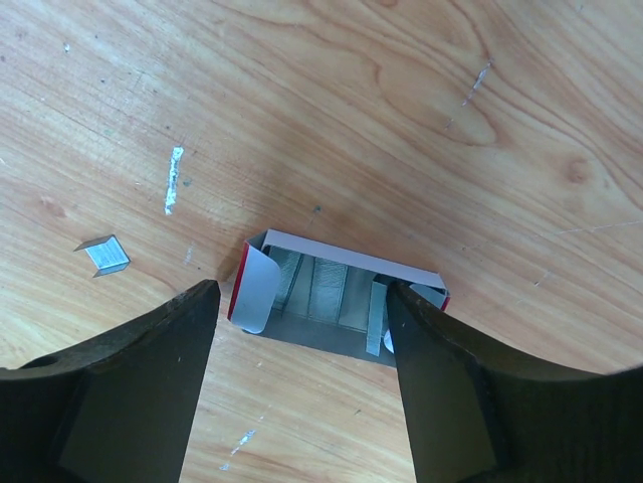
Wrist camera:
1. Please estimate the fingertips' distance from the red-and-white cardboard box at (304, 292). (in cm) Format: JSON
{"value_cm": 0.7}
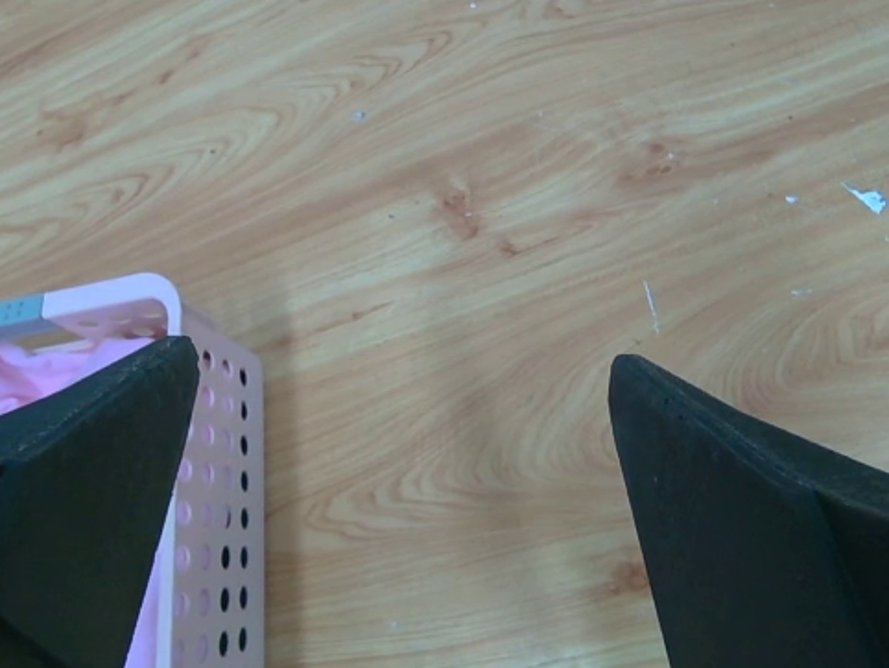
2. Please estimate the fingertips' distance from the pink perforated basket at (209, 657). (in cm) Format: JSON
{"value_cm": 16.7}
